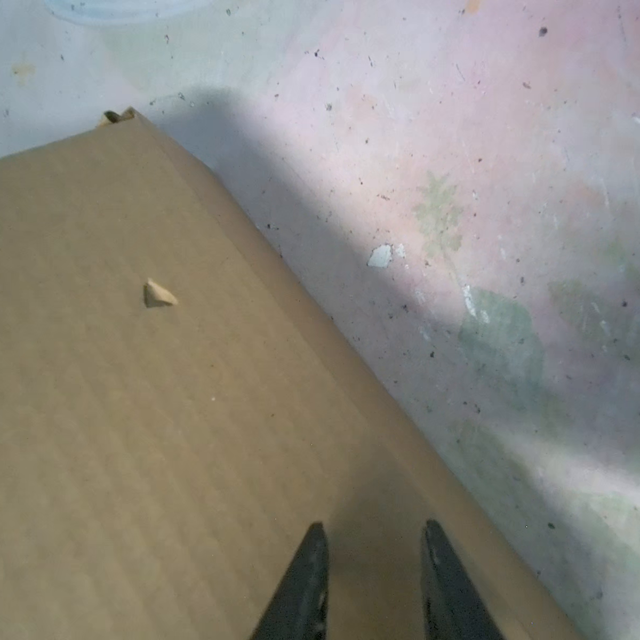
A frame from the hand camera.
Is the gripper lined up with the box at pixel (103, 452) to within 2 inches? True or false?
False.

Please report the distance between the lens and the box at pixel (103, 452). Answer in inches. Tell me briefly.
Close to 4.0 inches.

